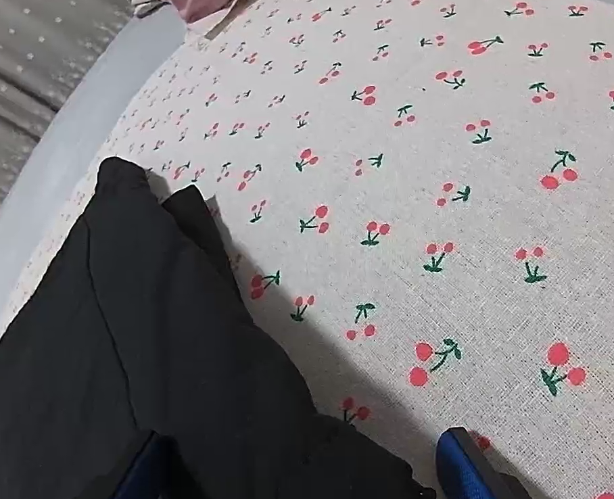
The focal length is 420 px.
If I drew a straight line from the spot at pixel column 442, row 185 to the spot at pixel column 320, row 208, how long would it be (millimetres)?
58 millimetres
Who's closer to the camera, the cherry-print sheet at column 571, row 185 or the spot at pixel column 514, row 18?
The cherry-print sheet at column 571, row 185
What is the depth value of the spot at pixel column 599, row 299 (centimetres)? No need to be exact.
10 centimetres
